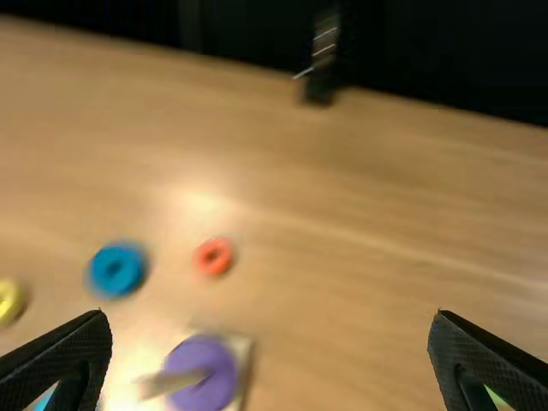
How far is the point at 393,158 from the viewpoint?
1.510 ft

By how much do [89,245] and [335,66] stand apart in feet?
1.393

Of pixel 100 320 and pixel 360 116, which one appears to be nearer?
pixel 100 320

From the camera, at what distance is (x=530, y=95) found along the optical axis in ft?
1.823

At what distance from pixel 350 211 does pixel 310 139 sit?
0.405 feet

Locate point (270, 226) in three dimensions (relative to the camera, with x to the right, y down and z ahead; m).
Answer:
(0.002, 0.025, 0.430)

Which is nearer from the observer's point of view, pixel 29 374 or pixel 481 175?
pixel 29 374

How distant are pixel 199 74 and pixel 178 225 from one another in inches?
10.24

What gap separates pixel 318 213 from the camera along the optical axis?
434 millimetres

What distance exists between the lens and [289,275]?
15.90 inches

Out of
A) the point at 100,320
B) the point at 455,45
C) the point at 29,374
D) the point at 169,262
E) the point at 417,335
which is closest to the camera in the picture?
the point at 29,374

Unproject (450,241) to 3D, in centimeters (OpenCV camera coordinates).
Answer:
(22.7, 4.3, 41.1)

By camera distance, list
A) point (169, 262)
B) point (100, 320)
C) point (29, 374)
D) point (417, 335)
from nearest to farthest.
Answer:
point (29, 374) < point (100, 320) < point (417, 335) < point (169, 262)

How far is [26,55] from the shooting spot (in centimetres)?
57.6

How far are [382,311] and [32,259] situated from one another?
1.451 feet

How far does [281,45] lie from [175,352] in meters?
0.487

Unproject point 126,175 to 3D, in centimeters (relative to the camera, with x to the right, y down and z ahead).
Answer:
(-20.2, -4.5, 47.0)

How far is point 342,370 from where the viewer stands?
0.360m

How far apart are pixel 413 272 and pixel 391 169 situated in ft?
0.464

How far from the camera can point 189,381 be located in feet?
0.923

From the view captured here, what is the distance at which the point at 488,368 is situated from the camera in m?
0.069

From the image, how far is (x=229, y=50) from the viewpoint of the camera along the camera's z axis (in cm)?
58.2

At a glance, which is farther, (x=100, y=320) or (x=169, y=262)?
(x=169, y=262)
